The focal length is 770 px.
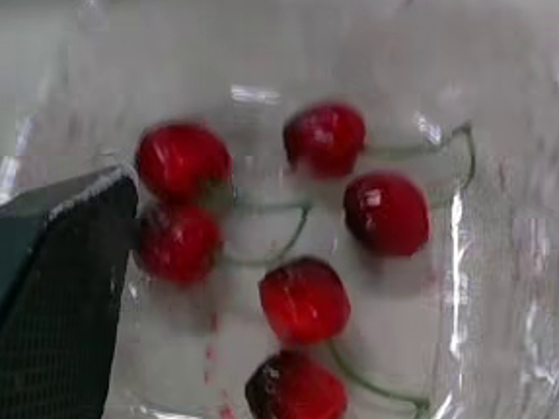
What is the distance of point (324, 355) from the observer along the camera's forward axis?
0.870ft

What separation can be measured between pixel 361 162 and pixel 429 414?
0.10 m

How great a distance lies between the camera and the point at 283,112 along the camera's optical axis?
303 millimetres

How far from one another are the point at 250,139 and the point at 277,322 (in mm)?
80

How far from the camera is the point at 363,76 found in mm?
309

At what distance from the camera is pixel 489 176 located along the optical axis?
290 millimetres

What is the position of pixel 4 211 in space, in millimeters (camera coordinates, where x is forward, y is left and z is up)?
(81, 28, 0)

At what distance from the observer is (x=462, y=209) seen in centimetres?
28.6

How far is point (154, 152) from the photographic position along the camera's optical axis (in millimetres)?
272

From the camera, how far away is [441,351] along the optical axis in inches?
10.42

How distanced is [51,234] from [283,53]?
25.2 cm

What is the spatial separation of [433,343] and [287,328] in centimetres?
5.3

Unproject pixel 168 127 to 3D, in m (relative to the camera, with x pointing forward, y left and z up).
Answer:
(0.278, 0.040, 0.030)

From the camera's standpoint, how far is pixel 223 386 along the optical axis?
0.26m

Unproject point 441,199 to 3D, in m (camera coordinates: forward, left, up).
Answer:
(0.289, -0.061, 0.004)

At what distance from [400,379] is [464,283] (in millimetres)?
42

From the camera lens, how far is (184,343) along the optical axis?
266 mm
